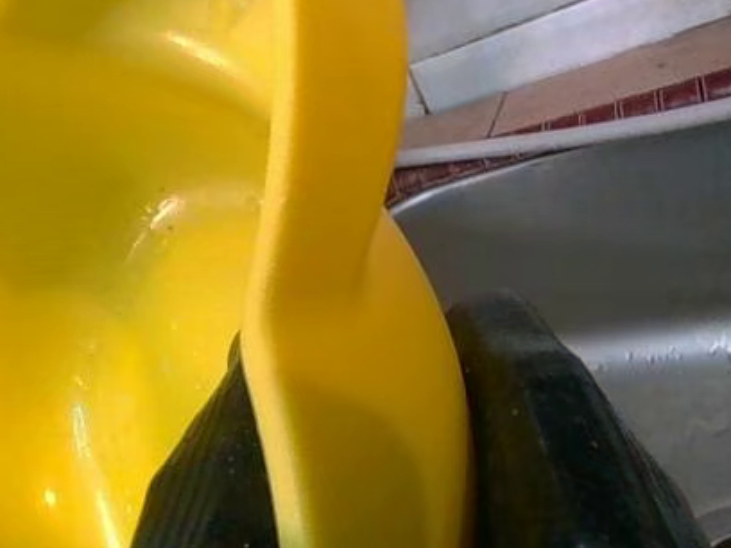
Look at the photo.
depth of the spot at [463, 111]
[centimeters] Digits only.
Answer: 45.8
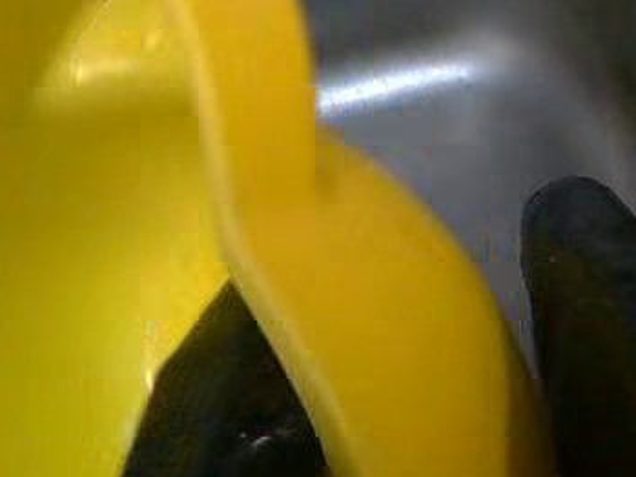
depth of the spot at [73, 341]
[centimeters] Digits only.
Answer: 14.4
